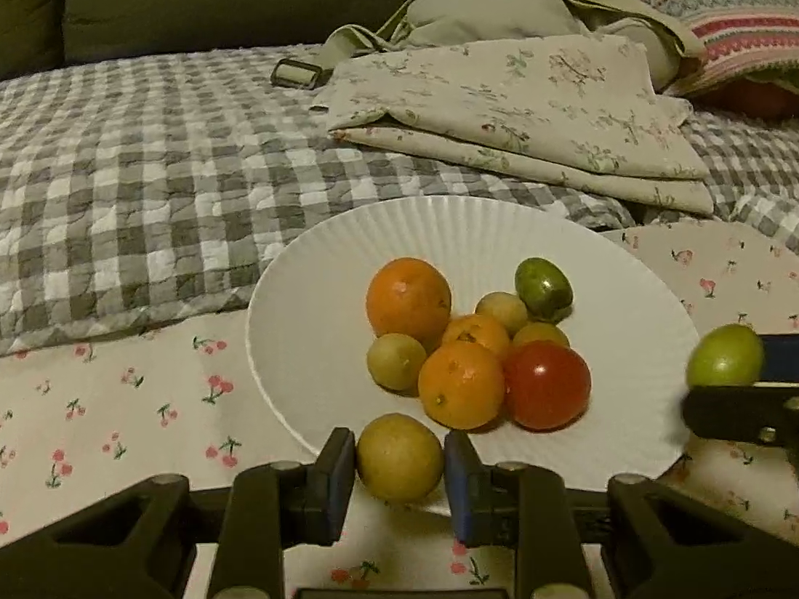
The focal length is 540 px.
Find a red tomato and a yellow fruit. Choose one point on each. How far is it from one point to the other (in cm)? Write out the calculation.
Red tomato: at (546, 378), depth ≈ 21.2 cm
Yellow fruit: at (400, 453), depth ≈ 14.0 cm
Offset in the image plane ≈ 6.0 cm
Depth offset = 21.2 − 14.0 = 7.2 cm
Total distance = √(offset in the image plane² + depth offset²) = √(6.0² + 7.2²) = 9.4 cm
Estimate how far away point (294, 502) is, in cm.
10.3
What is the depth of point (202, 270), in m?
0.277
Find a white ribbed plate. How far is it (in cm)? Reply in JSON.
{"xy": [307, 332], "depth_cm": 24.1}
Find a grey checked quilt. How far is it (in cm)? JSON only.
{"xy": [106, 198], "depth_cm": 27.4}
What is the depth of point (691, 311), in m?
0.305
